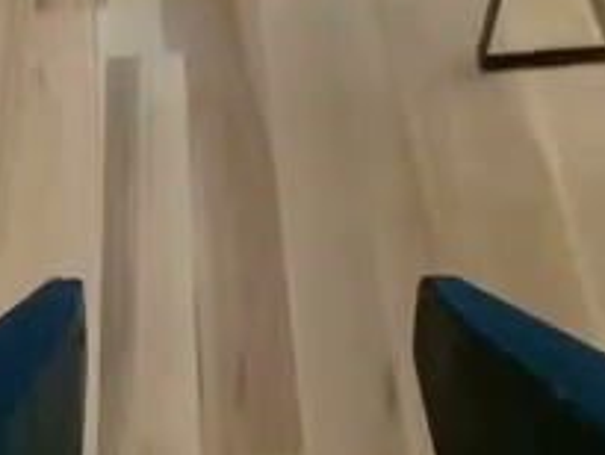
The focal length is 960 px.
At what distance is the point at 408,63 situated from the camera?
0.525m

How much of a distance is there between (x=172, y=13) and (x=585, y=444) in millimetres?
492

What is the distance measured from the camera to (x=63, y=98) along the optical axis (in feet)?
1.658

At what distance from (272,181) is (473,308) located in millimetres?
388

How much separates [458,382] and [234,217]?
378mm

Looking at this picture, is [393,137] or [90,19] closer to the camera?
[393,137]

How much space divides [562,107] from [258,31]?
0.167m

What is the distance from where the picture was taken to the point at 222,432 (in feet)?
1.374

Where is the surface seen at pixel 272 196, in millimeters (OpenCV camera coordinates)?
(-16, -16, 479)

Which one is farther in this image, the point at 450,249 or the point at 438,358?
the point at 450,249

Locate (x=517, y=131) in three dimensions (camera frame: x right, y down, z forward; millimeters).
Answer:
(108, -50, 504)

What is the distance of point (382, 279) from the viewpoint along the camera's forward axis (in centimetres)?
45.9

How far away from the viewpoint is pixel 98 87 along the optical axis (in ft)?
1.677

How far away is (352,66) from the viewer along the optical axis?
0.523 m

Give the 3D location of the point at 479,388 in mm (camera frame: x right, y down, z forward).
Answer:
(16, 15, 93)

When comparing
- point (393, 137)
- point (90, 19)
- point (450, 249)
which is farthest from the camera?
point (90, 19)

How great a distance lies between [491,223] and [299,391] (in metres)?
0.127

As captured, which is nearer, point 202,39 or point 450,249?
point 450,249

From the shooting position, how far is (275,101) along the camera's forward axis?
0.509 meters

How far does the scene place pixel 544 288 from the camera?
0.460 m

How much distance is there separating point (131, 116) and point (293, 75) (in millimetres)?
91

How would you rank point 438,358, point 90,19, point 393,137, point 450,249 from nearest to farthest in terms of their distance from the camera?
point 438,358, point 450,249, point 393,137, point 90,19

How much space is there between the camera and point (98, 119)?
1.639 ft
